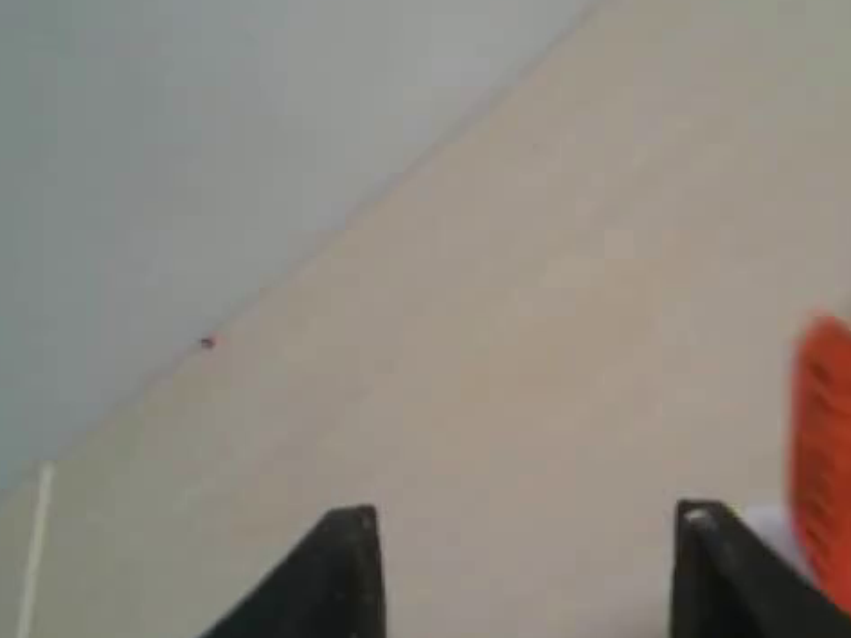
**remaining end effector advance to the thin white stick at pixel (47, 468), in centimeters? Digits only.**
29.5

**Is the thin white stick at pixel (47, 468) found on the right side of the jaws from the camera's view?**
No

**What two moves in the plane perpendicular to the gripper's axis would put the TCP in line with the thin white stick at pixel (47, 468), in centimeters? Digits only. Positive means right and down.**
-23.5, 14.8

